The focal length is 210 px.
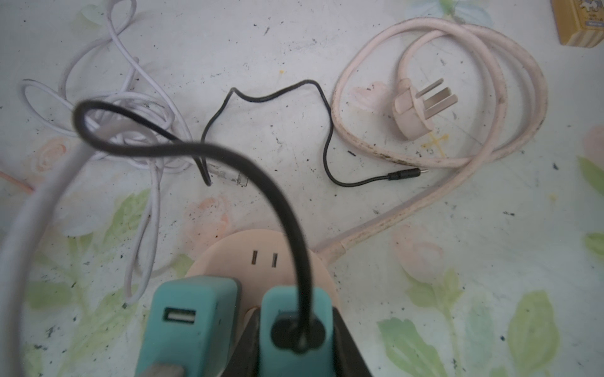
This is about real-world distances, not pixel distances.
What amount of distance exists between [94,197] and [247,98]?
0.149 meters

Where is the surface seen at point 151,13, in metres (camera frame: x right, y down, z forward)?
(-0.151, -0.183, 0.222)

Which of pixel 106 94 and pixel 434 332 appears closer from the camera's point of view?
pixel 434 332

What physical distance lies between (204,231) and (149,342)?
3.47 inches

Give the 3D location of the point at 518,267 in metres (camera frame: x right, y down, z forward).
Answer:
(0.163, 0.047, 0.155)

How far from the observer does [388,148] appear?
17.9cm

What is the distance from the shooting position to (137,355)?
145 millimetres

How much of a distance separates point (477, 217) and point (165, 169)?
0.828 ft

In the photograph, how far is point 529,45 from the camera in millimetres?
203

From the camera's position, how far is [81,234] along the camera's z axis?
0.166 metres

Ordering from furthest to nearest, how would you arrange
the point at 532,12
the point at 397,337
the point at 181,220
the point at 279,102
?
the point at 532,12
the point at 279,102
the point at 181,220
the point at 397,337

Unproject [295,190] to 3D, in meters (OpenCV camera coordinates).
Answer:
(-0.001, -0.007, 0.171)

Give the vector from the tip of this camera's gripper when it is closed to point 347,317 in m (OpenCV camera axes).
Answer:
(0.037, 0.027, 0.054)

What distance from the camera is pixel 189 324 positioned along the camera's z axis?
0.276ft

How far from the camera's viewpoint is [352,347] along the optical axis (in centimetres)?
6.9

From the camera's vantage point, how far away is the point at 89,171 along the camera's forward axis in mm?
179

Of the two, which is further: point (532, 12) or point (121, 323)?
point (532, 12)

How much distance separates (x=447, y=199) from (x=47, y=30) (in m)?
0.414

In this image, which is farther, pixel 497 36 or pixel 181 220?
pixel 497 36

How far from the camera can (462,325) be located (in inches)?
5.74

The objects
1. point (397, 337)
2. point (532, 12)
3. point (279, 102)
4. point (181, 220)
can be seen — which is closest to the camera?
point (397, 337)

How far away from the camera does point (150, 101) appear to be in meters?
0.193

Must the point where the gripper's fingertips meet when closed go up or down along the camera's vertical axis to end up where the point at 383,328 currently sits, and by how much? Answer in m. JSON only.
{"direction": "down", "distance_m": 0.033}

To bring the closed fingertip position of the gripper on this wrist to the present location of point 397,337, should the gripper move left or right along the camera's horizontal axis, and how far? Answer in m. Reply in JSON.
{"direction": "right", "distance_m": 0.070}

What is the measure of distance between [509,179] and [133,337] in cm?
30.6

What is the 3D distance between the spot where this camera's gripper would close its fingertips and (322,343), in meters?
0.027

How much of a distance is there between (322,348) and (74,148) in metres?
0.243
